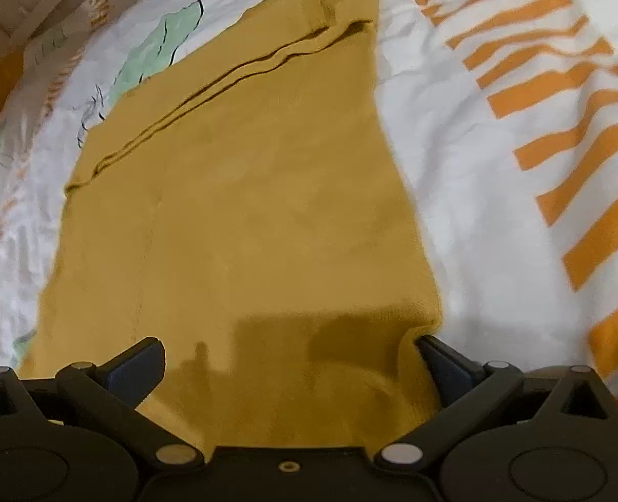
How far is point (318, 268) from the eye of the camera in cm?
17.8

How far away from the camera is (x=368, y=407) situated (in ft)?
0.445

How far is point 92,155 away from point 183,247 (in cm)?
28.6

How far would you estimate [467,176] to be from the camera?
6.38 inches

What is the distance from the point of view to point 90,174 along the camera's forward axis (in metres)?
0.391

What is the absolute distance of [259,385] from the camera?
0.164 meters

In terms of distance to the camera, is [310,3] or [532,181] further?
[310,3]

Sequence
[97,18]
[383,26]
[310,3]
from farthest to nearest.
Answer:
1. [97,18]
2. [310,3]
3. [383,26]

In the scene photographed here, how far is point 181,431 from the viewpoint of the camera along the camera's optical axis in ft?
0.562

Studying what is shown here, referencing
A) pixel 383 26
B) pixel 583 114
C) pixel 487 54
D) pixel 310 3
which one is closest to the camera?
pixel 583 114

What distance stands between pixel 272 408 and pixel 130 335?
124 mm

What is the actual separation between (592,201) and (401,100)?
0.127 metres

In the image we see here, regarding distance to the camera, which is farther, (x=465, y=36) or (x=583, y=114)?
(x=465, y=36)

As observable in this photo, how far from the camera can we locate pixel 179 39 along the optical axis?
0.446 meters

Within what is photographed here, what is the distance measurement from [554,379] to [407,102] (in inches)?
6.64

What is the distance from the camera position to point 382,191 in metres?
0.179

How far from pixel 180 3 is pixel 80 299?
548 millimetres

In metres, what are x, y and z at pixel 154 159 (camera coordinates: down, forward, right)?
(-0.082, 0.317, -0.137)

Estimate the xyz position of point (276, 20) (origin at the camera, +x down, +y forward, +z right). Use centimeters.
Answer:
(-22.0, 31.9, -2.9)

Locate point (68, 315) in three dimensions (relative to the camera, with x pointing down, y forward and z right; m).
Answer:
(0.056, 0.285, -0.210)

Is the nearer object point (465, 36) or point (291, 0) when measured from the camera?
point (465, 36)

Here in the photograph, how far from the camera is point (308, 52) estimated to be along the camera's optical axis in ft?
0.887

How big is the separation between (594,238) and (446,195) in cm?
7.2
